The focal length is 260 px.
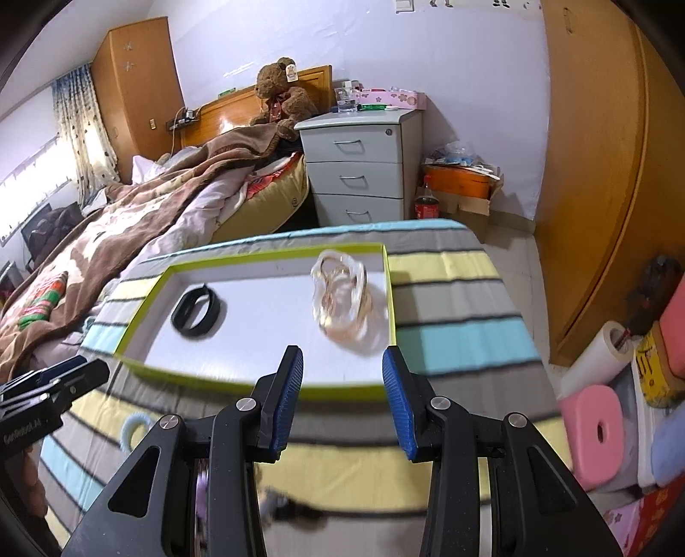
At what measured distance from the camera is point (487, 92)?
0.80 metres

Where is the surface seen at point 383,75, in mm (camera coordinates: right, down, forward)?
(210, -1033, 964)

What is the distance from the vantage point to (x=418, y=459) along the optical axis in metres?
0.06

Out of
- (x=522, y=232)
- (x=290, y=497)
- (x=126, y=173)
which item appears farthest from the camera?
(x=126, y=173)

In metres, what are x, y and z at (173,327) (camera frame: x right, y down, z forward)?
(-0.194, 0.046, 0.259)

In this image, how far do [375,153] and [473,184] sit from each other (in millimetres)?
456

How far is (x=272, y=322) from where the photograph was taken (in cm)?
24.8

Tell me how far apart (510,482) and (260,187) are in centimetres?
100.2

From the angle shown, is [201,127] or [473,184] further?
[201,127]

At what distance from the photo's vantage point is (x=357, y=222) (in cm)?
107.0

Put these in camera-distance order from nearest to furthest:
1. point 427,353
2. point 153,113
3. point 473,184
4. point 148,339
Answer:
point 427,353, point 148,339, point 473,184, point 153,113

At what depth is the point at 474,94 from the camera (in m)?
0.84

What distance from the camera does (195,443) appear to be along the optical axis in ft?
0.20

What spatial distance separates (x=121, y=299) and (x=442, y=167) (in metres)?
1.19

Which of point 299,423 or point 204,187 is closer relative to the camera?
point 299,423

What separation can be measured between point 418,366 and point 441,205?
3.267 feet

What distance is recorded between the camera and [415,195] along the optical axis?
3.441 ft

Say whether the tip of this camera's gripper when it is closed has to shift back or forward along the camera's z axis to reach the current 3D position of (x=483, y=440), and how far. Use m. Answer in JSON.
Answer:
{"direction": "back", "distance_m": 0.067}

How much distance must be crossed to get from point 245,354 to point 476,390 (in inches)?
7.74

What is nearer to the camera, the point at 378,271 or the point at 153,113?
the point at 378,271

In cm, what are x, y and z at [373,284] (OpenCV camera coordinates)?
(3.4, -0.3, 26.8)

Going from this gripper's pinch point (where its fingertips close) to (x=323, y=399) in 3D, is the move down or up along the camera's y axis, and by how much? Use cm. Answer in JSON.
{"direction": "down", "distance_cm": 4.4}

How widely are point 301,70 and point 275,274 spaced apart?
142.4 centimetres

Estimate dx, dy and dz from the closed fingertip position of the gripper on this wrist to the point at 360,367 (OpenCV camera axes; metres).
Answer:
(0.015, 0.026, 0.073)

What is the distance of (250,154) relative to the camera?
91.3 centimetres

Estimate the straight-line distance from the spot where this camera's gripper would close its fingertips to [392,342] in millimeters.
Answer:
61

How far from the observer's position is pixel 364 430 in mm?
164
